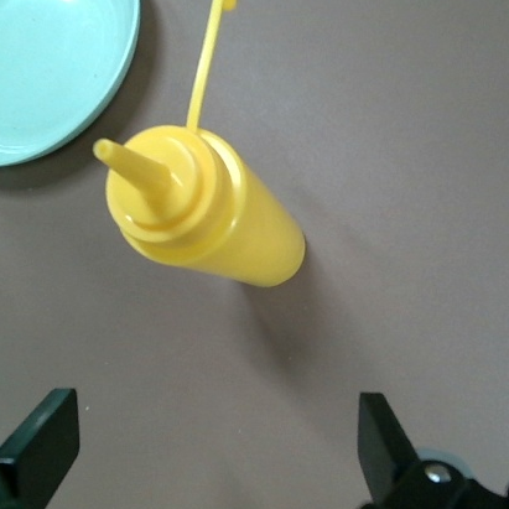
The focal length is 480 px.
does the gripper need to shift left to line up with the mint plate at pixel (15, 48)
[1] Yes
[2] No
1
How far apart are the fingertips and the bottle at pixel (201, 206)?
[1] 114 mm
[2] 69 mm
2
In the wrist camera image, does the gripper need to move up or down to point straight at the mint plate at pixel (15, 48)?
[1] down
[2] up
2
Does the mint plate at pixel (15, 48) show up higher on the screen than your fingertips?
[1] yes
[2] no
1
